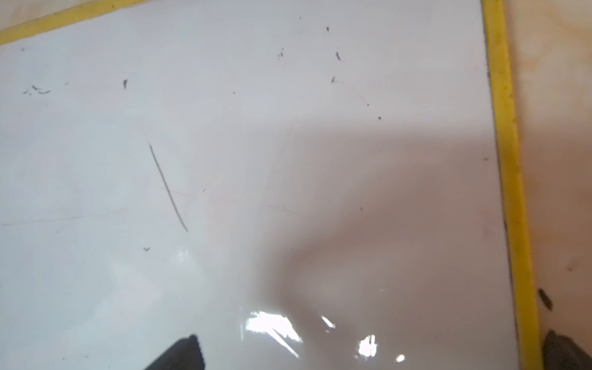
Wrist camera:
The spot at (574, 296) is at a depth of 8.7 centimeters.
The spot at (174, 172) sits 14.7 centimeters from the camera.
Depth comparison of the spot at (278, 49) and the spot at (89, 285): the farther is the spot at (89, 285).
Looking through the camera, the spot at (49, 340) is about 18.1 centimeters away.
